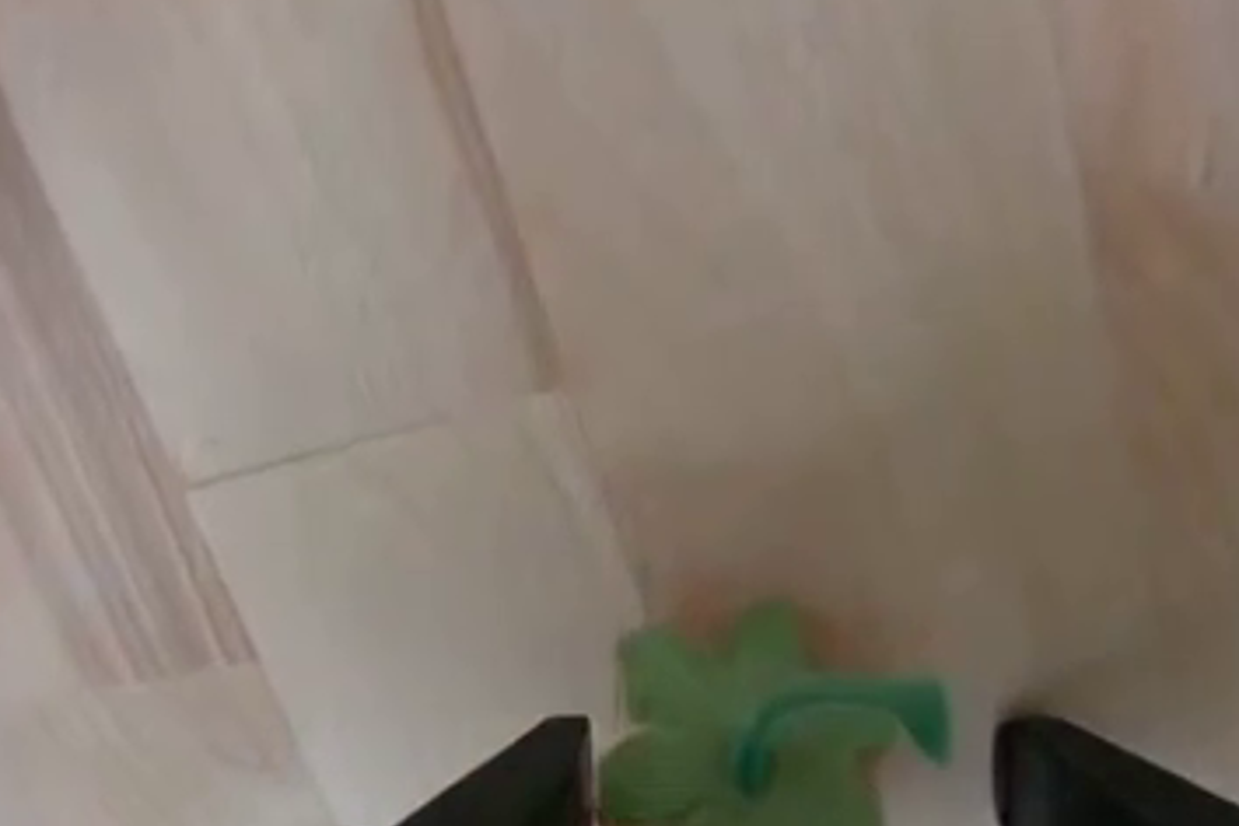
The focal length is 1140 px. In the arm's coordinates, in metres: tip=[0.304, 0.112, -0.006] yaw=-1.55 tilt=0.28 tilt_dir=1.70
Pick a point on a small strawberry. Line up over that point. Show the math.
Small strawberry: pixel (750, 803)
Where the gripper would land: (802, 759)
Offset right in the picture ≈ -0.003 m
Offset up in the picture ≈ -0.003 m
Picture right, in the arm's axes = (cos(yaw), sin(yaw)) = (cos(-1.55), sin(-1.55)) = (0.021, -1.000)
Picture up, in the arm's axes = (-sin(yaw), cos(yaw)) = (1.000, 0.021)
Move = offset right * picture right + offset up * picture up = -0.003 * (0.021, -1.000) + (-0.003) * (1.000, 0.021) = (-0.003, 0.003) m
Target = tip + move = (0.304, 0.112) + (-0.003, 0.003) = (0.301, 0.115) m
Length of the move = sqrt((-0.003)^2 + 0.003^2) = 0.004 m
Lined up before moving (within 0.02 m)? 0.004 < 0.02, so yes
